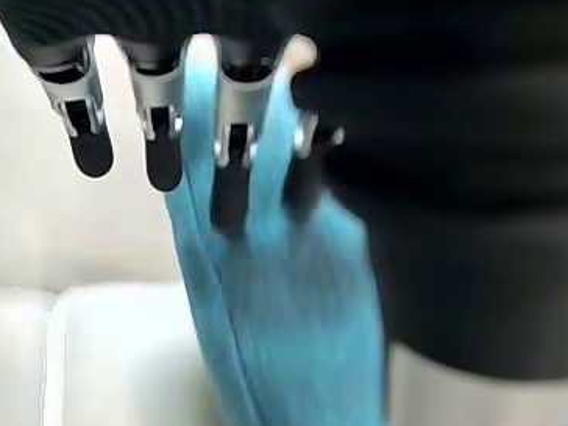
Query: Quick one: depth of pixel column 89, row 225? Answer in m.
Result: Along the camera's viewing axis, pixel column 89, row 225 is 0.290 m out.
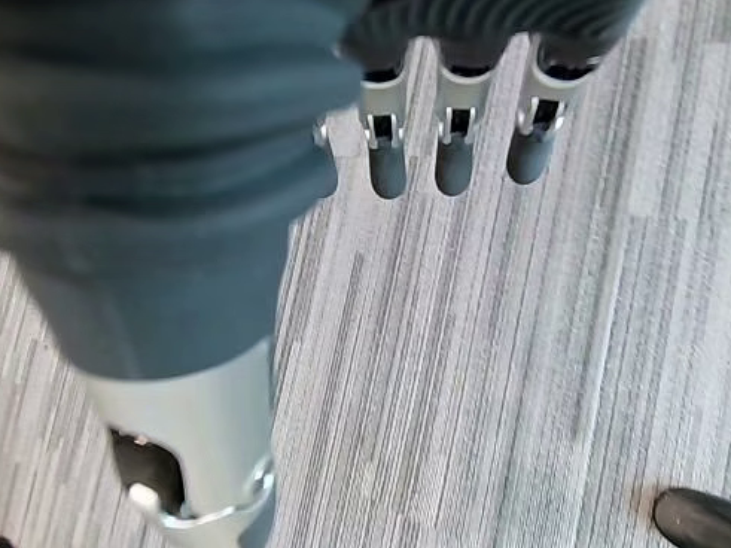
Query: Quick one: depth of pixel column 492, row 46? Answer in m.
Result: Along the camera's viewing axis, pixel column 492, row 46 is 0.094 m out.
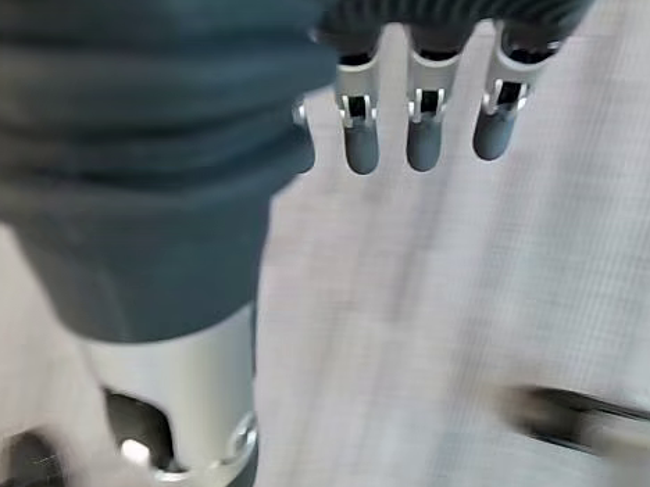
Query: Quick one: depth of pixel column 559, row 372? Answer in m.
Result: Along the camera's viewing axis, pixel column 559, row 372 is 0.541 m out.
